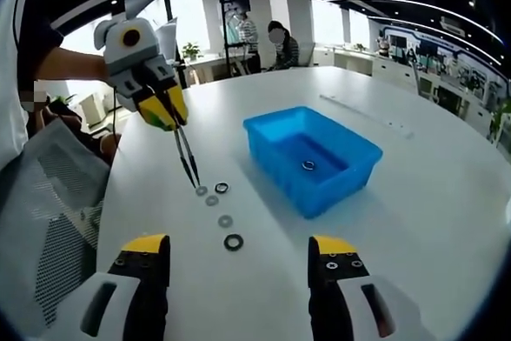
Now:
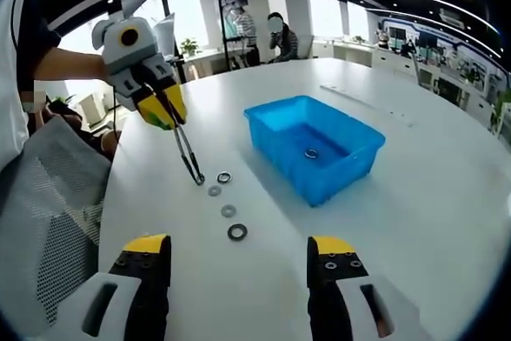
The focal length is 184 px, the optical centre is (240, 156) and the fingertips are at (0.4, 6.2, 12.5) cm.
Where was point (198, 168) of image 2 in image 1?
[197, 173]
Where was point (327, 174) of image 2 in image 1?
[323, 186]
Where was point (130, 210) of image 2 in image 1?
[129, 212]
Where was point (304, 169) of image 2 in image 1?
[301, 181]
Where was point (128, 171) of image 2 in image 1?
[127, 175]
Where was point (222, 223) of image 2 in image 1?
[219, 233]
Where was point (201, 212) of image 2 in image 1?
[198, 220]
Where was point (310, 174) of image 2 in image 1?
[307, 186]
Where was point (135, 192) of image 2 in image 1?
[133, 195]
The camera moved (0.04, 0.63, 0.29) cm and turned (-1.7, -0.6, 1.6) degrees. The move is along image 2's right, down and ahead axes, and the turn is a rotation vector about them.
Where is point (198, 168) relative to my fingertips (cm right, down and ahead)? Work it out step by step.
In image 1: (197, 173)
Lens distortion: small
Without the rotation = (197, 173) rotated by (1.7, 0.6, -1.6) degrees = (200, 169)
Parallax in x = 200 − 198 = 2 px, too small to triangulate
Estimated depth ≈ 23.0 cm
Right of the camera ≈ -5.4 cm
Down from the camera ≈ 1.5 cm
Offset = (right, down, depth) − fingertips = (-5.4, 1.5, 23.0) − (0.4, 6.2, 12.5) = (-5.8, -4.7, 10.5) cm
Is that point where the fingertips would close? no
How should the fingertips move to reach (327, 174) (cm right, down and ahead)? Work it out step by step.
In image 1: (323, 186)
Lens distortion: small
Without the rotation = (323, 186) rotated by (1.7, 0.6, -1.6) degrees = (326, 178)
Parallax in y = 178 − 174 = 4 px, too small to triangulate
Estimated depth ≈ 14.3 cm
Right of the camera ≈ 7.4 cm
Down from the camera ≈ 1.5 cm
Offset = (right, down, depth) − fingertips = (7.4, 1.5, 14.3) − (0.4, 6.2, 12.5) = (7.0, -4.7, 1.8) cm
Is that point where the fingertips would close? no
